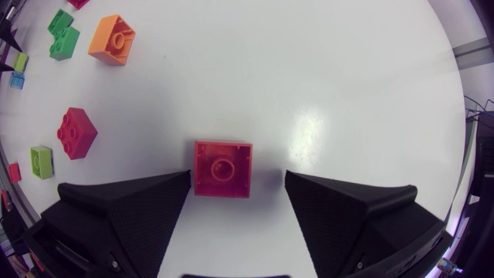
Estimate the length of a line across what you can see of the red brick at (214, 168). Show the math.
Physical span ≈ 3.5 cm
Edges: (193, 167), (251, 170)
Span in the image = √((251 - 193)² + (170 - 167)²) = 58 px
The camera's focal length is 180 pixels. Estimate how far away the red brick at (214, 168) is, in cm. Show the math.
Distance = focal length · physical span / span in the image = 180 · 3.5 / 58 = 10.9 cm
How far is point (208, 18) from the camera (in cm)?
11.8
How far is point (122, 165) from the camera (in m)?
0.114
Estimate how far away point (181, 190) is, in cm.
9.2
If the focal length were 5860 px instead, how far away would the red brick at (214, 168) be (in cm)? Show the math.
Distance = focal length · physical span / span in the image = 5860 · 3.5 / 58 = 353.6 cm
